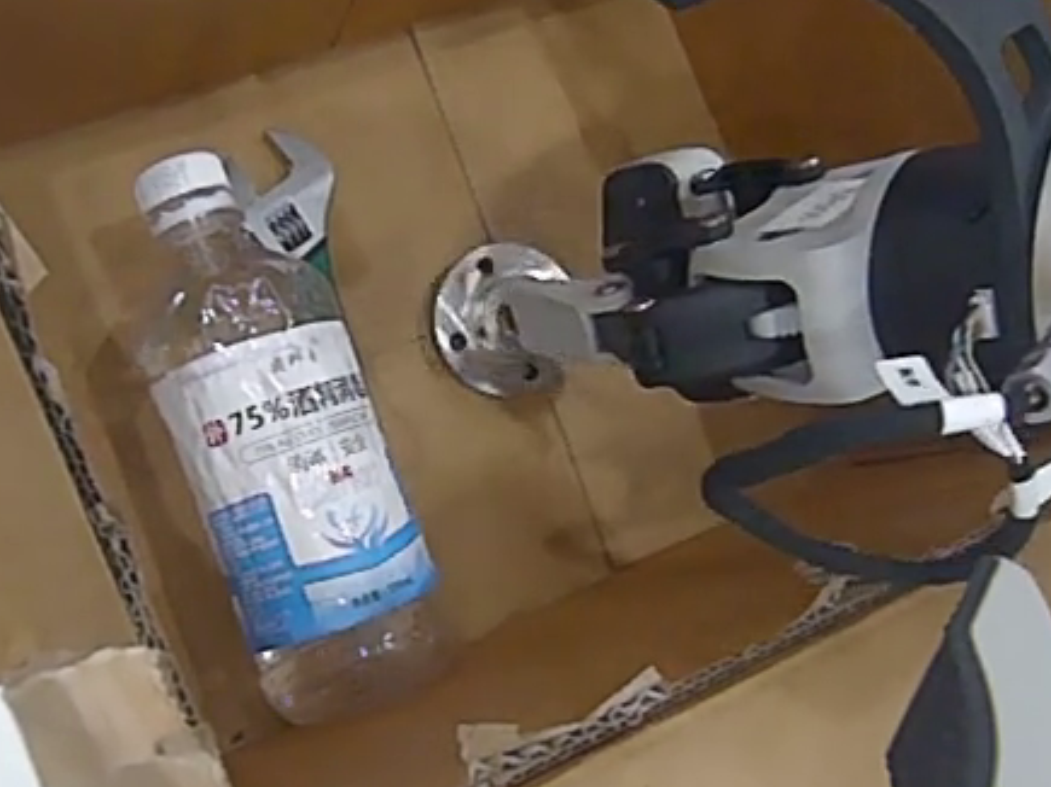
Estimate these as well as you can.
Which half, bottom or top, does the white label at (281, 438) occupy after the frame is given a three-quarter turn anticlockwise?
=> Top
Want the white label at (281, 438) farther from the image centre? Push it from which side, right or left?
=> Right
